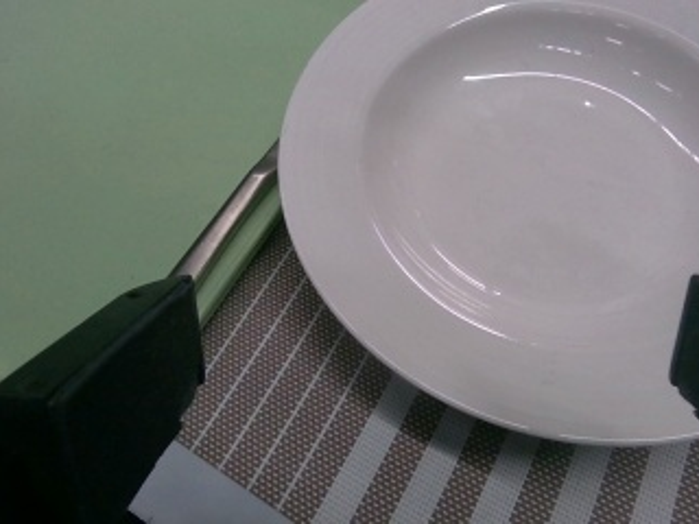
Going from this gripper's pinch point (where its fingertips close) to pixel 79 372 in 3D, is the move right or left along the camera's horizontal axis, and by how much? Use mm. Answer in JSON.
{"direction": "left", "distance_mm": 52}

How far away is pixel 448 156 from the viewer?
7.88 inches

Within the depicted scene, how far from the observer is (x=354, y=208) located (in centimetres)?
17.4

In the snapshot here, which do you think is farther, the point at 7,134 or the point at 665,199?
the point at 7,134

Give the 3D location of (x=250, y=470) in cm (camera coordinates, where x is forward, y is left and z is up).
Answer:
(16.7, 3.4, -7.2)

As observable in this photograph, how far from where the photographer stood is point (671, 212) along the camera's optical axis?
0.584 ft

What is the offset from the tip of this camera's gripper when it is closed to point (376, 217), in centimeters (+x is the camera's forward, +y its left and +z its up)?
(6.5, 0.8, 2.3)

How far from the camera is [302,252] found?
0.16 m

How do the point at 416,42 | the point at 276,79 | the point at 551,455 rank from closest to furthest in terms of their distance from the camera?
the point at 551,455, the point at 416,42, the point at 276,79

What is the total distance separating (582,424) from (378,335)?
0.212 feet

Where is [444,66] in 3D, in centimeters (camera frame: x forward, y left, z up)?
(20.9, -4.3, 8.8)

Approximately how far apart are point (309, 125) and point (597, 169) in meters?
0.12

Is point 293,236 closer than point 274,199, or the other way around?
point 293,236

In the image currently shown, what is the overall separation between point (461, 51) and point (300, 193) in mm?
104

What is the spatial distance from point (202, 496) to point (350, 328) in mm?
79

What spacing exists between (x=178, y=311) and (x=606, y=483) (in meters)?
0.15

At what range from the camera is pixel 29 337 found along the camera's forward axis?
0.20 meters

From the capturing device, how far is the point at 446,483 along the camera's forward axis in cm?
15.6

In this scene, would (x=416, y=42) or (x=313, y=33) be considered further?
(x=313, y=33)

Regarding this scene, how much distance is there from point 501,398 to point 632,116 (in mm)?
144

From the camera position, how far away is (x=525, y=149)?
19.7cm

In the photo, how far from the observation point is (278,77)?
9.50 inches

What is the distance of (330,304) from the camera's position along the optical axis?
0.15 metres

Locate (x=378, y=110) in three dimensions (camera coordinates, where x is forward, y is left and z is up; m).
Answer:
(0.196, -0.013, 0.063)

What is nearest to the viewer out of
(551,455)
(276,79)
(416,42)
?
(551,455)

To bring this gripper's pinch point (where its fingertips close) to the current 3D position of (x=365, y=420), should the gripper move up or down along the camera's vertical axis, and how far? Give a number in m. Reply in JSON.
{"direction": "down", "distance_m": 0.050}

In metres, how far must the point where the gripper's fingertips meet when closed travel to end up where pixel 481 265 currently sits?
0.07
